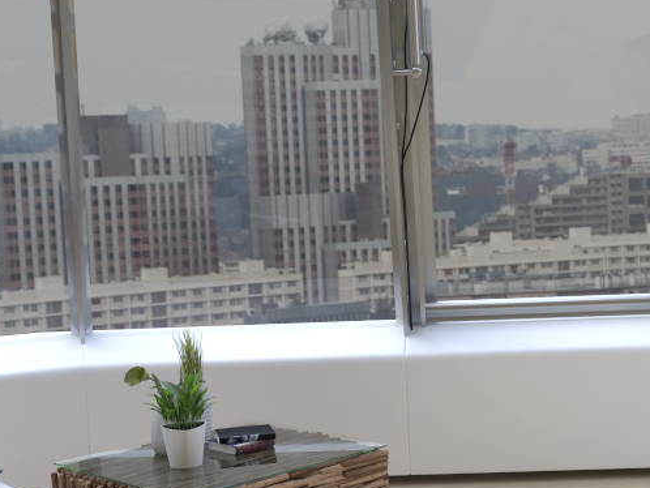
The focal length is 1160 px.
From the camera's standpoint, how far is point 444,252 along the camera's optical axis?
584 centimetres

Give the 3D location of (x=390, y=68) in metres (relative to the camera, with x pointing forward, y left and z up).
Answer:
(5.23, -0.30, 0.79)

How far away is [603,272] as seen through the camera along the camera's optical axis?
227 inches

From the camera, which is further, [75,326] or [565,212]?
[75,326]

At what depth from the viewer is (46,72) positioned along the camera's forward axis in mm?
5705

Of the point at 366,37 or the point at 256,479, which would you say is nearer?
the point at 256,479

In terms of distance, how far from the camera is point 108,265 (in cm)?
606

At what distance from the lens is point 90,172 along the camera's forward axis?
590 cm

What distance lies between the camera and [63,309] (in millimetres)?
6126

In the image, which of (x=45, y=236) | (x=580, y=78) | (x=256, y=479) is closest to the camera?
(x=256, y=479)

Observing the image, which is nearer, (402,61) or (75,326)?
(402,61)

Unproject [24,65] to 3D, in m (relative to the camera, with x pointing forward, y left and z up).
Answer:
(5.66, 1.42, 0.84)

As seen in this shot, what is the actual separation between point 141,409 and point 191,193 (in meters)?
1.09

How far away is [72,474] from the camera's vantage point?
4489 millimetres

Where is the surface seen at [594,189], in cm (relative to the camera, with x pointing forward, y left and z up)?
(564, -133, 27)

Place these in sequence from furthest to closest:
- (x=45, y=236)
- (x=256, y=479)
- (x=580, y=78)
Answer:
(x=45, y=236) → (x=580, y=78) → (x=256, y=479)

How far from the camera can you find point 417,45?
5200 millimetres

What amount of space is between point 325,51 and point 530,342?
1.70 meters

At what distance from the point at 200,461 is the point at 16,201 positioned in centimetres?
207

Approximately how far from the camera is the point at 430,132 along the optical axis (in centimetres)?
564

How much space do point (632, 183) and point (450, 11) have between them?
1228 millimetres

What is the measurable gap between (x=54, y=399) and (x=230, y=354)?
2.79 ft

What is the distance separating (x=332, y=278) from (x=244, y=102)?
1.00 meters
